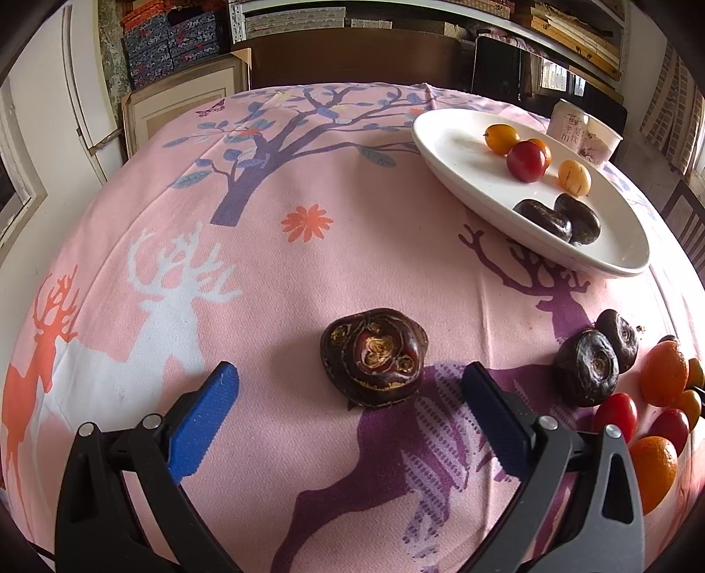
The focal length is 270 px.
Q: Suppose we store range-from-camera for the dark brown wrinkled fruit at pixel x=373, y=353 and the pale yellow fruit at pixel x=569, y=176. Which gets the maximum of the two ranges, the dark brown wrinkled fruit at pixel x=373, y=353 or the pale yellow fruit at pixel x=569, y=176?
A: The pale yellow fruit.
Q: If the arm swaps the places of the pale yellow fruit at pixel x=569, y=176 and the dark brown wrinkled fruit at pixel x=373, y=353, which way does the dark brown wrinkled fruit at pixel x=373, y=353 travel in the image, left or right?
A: Right.
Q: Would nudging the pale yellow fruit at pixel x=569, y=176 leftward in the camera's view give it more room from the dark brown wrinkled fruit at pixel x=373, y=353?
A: No.
